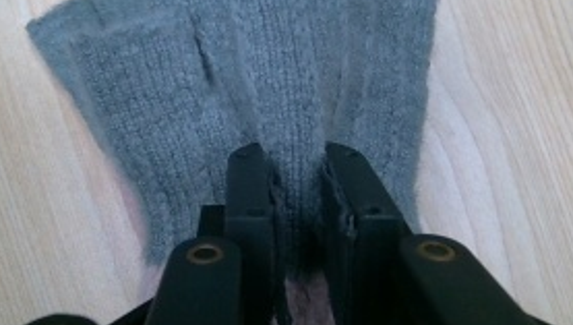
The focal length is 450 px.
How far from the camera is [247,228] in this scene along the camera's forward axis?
0.08 m

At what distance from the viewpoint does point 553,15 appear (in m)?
0.20

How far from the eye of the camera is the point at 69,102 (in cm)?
18.2

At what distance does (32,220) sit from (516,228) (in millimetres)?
210

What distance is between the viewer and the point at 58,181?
184mm

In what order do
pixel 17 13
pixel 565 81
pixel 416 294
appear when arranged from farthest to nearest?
1. pixel 565 81
2. pixel 17 13
3. pixel 416 294

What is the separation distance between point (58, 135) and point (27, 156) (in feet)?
0.05

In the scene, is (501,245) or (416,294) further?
(501,245)

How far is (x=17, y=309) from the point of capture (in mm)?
184

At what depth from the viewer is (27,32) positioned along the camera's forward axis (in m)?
0.18

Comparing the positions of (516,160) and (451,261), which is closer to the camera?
(451,261)

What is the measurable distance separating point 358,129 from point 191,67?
50 mm

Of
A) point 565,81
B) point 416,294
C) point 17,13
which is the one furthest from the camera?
point 565,81

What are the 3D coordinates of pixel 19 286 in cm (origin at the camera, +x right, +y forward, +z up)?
(-11.4, 18.4, -5.3)

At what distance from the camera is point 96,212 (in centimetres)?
18.6

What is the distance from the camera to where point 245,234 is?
0.249ft

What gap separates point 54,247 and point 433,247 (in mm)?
167

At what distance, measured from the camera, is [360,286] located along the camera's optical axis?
0.260ft

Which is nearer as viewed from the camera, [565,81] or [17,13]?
[17,13]

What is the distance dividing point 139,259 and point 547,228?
17.8cm

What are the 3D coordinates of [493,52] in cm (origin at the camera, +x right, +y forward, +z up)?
(8.9, 19.9, 4.8)

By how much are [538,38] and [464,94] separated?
0.133ft

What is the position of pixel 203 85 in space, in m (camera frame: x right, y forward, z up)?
(-0.022, 0.118, 0.020)
